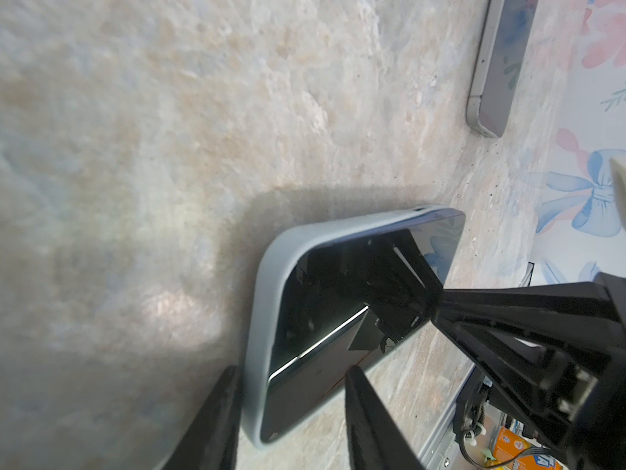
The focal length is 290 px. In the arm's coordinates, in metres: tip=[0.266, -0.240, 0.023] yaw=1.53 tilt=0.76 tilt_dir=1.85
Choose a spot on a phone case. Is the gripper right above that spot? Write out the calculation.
Phone case: pixel (258, 309)
Where the gripper would land: (285, 379)
Error right in the image ≈ -0.007 m
Error up in the image ≈ 0.025 m
Image right, in the arm's axes = (cos(yaw), sin(yaw)) = (cos(1.53), sin(1.53)) = (0.041, 0.999)
Image up, in the arm's axes = (-sin(yaw), cos(yaw)) = (-0.999, 0.041)
Move = error right · image right + error up · image up = -0.007 · (0.041, 0.999) + 0.025 · (-0.999, 0.041) = (-0.025, -0.006) m
Goal = tip + move = (0.266, -0.240) + (-0.025, -0.006) = (0.241, -0.246) m
Distance to move = √((-0.025)² + (-0.006)²) = 0.026 m
Lined up (within 0.02 m)? 0.026 ≥ 0.02, so no
